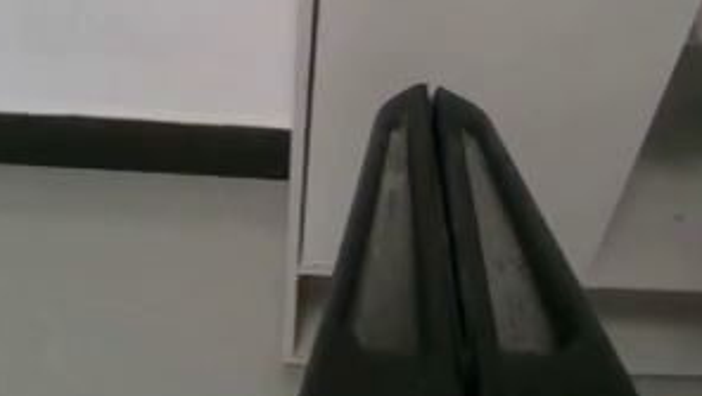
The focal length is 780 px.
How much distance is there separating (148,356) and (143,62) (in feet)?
0.897

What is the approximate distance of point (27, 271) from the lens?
716 millimetres

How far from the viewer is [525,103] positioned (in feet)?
1.540

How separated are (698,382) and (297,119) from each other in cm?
47.7

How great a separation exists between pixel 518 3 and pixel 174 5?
38.0cm

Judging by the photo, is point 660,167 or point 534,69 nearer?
point 534,69

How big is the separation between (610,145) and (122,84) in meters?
0.473

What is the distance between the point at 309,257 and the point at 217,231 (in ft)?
0.756

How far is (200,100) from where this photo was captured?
0.764 meters

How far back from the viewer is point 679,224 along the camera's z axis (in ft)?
2.181

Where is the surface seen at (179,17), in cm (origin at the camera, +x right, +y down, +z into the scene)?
(-15.8, -16.7, 70.6)

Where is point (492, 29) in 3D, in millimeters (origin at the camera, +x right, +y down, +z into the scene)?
(80, -96, 432)

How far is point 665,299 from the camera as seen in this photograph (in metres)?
0.745

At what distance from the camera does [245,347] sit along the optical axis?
679mm

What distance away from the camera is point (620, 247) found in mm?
639

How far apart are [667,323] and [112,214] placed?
21.28 inches

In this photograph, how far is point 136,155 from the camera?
0.797m

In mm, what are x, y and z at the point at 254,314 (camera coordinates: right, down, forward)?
(-86, 102, 700)

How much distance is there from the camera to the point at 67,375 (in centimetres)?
65.0
